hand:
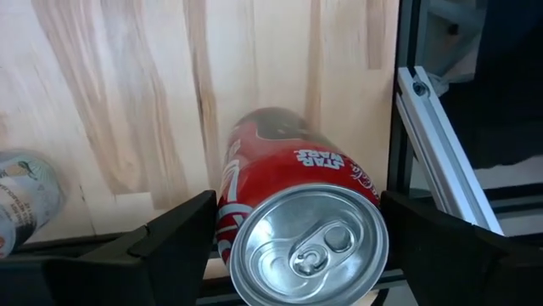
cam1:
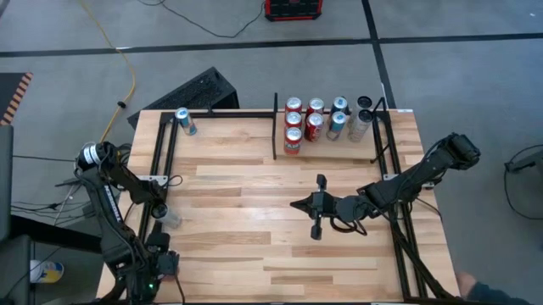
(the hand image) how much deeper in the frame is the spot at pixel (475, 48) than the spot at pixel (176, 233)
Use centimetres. 15.1 centimeters
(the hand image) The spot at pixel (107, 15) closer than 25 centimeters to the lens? yes
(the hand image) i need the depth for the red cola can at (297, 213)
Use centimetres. 9.0 centimeters
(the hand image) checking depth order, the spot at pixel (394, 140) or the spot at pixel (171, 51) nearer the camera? the spot at pixel (171, 51)
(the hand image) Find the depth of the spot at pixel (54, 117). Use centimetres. 18.6 centimeters
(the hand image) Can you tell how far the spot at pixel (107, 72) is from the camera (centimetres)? 18.2 centimeters
